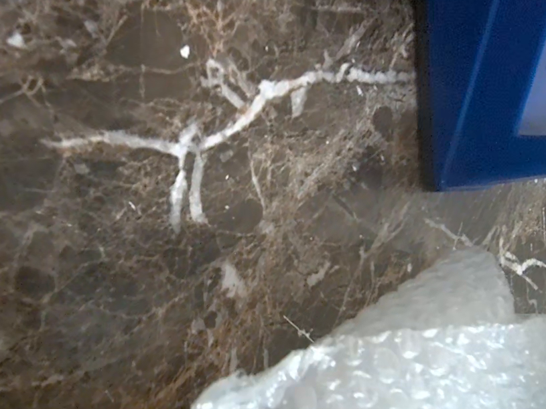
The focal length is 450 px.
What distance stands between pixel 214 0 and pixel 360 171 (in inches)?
3.86

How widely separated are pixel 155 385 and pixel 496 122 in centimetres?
18.7

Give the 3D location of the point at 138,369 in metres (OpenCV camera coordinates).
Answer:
(-0.043, 0.049, 0.136)

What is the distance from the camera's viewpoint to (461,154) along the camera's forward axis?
0.778 ft

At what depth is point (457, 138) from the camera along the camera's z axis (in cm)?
23.7

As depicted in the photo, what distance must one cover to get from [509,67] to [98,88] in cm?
18.3

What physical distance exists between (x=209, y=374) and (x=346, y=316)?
0.07 meters

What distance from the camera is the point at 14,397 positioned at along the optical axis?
0.364ft

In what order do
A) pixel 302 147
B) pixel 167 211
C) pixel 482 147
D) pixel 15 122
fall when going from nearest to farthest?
1. pixel 15 122
2. pixel 167 211
3. pixel 302 147
4. pixel 482 147

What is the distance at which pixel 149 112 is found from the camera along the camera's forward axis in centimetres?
14.1

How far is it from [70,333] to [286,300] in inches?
3.42

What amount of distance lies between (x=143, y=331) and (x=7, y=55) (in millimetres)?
85

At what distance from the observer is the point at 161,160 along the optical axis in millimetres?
143

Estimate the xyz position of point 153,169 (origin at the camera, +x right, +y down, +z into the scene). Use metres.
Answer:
(-0.039, -0.011, 0.142)

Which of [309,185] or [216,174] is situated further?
[309,185]

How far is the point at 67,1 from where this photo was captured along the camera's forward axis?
12.3 centimetres

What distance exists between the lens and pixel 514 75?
22.1cm

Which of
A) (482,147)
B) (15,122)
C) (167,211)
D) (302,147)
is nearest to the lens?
(15,122)

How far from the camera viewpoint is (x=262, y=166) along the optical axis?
0.17 m

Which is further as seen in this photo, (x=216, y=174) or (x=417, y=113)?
(x=417, y=113)

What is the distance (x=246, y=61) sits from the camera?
17.0 cm

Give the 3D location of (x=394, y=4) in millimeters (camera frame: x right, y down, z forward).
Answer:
(58, -93, 236)

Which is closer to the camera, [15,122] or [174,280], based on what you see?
[15,122]
